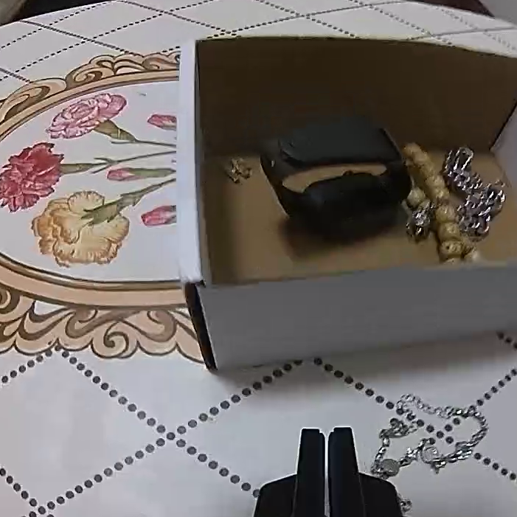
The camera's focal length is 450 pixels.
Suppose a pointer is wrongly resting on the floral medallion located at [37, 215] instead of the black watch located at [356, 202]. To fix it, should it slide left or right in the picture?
right
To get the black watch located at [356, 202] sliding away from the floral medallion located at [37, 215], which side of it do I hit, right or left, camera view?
left
